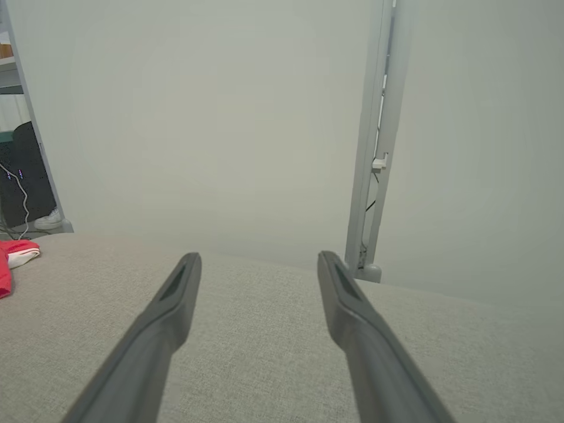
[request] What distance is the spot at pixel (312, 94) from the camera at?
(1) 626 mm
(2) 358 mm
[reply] 1
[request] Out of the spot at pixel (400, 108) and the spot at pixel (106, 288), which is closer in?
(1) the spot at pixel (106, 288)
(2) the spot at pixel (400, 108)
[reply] 1
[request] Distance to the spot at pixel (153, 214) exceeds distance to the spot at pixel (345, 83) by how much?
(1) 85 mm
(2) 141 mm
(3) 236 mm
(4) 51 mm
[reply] 3
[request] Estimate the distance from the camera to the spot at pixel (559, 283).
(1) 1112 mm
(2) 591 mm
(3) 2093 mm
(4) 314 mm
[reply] 2
